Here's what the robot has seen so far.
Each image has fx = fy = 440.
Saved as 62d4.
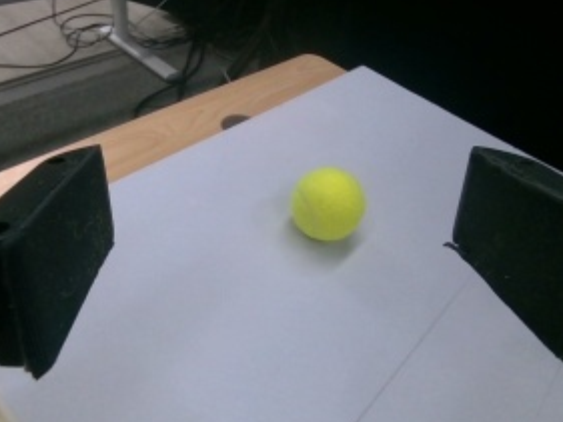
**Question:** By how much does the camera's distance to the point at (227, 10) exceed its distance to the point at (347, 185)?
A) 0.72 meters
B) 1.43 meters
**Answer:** B

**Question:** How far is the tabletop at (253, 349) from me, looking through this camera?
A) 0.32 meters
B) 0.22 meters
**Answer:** A

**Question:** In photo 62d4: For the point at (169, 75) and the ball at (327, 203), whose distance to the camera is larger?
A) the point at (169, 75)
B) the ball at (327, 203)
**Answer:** A

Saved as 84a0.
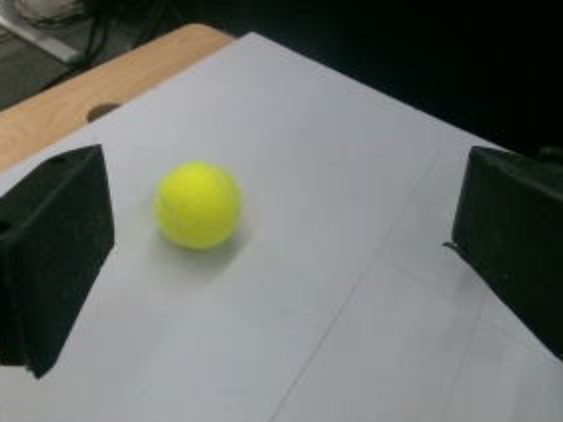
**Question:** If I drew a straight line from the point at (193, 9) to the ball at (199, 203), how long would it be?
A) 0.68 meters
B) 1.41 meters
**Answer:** B

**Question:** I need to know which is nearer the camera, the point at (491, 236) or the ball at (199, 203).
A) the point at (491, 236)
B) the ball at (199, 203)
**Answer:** A

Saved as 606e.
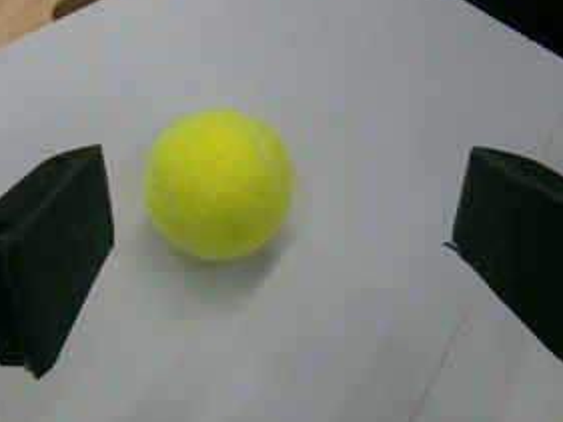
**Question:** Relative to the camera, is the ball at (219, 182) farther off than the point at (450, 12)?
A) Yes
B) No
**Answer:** B

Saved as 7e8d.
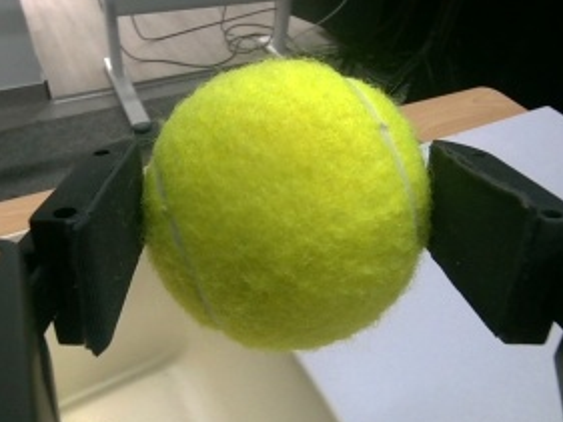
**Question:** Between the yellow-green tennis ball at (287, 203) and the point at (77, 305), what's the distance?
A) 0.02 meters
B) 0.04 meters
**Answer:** B

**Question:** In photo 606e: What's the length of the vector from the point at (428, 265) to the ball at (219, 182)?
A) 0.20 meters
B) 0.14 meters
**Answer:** B

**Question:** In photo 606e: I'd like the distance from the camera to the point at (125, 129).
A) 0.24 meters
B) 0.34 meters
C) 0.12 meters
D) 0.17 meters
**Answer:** A

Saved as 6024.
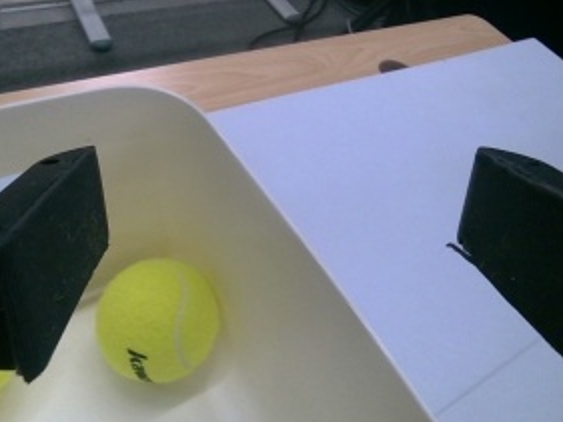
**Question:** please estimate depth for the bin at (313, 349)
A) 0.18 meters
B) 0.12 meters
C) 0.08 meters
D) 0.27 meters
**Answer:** A

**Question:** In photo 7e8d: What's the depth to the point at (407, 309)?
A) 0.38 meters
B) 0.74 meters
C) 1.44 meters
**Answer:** A

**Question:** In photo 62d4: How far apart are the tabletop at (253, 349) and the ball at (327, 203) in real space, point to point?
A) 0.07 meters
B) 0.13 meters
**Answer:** B

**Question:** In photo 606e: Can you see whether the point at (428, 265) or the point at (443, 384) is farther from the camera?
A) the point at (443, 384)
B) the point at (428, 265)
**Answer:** B

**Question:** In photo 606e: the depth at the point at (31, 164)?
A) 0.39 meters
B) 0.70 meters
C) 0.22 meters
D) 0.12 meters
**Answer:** C

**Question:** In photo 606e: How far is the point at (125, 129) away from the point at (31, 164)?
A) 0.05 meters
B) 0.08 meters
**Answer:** A

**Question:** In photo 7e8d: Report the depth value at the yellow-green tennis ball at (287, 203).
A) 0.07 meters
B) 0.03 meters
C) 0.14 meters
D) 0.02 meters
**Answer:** A

